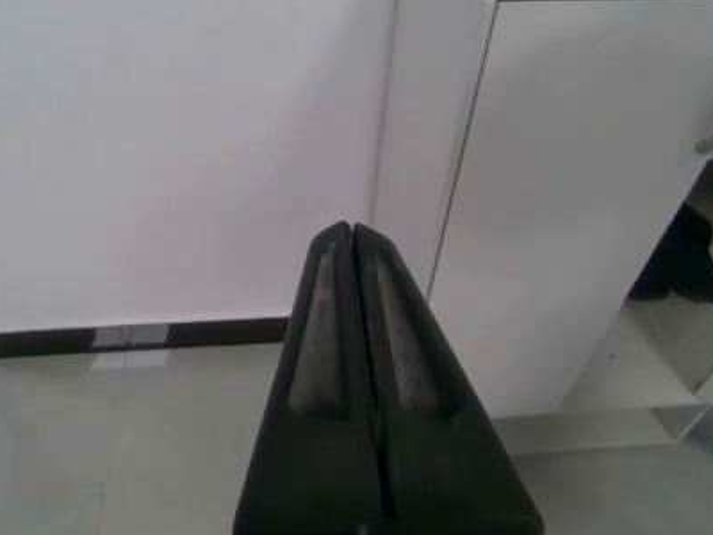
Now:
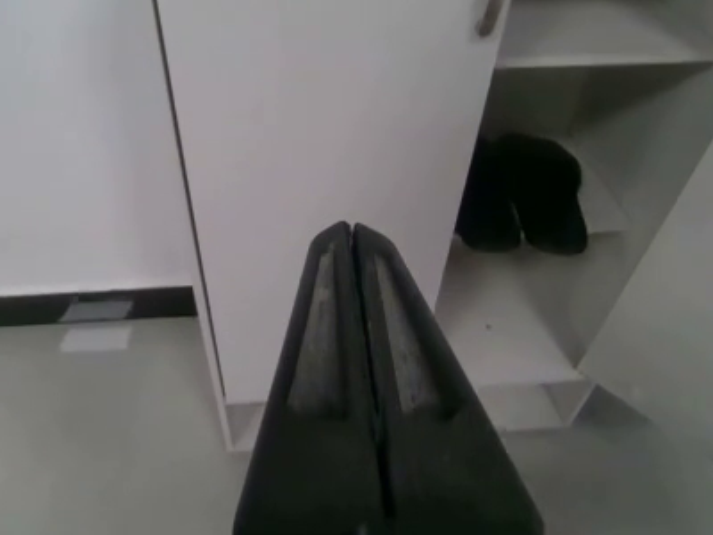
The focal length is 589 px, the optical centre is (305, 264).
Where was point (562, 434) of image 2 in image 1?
[668, 450]
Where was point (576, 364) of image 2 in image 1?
[695, 390]
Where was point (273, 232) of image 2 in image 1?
[499, 293]
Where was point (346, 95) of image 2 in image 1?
[594, 196]
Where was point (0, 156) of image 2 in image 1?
[200, 207]
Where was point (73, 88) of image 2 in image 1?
[279, 153]
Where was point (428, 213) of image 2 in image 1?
[622, 277]
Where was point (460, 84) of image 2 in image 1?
[680, 187]
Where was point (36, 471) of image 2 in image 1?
[216, 481]
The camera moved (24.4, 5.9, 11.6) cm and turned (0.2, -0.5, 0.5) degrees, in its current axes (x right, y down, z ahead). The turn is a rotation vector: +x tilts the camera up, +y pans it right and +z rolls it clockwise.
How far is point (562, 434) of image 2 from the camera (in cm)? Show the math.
In image 1: (668, 450)
Lens distortion: small
With the camera's turn undone = (668, 450) rotated by (-0.2, 0.5, -0.5) degrees = (677, 450)
Disparity in x = 677 - 562 = 115 px
Pixels from centre = 677 - 305 = 372 px
Depth = (focal length * move right - pixels from centre * move ahead) / disparity = (589 * 24.4 - 372 * 11.6) / 115 = (14371.6 - 4315.2) / 115 = 10056.4 / 115 = 87.4 cm
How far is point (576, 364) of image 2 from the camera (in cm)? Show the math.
In image 1: (695, 390)
Lens distortion: small
With the camera's turn undone = (695, 390) rotated by (-0.2, 0.5, -0.5) degrees = (704, 389)
Disparity in x = 704 - 576 = 128 px
Pixels from centre = 704 - 305 = 399 px
Depth = (focal length * move right - pixels from centre * move ahead) / disparity = (589 * 24.4 - 399 * 11.6) / 128 = (14371.6 - 4628.4) / 128 = 9743.2 / 128 = 76.1 cm
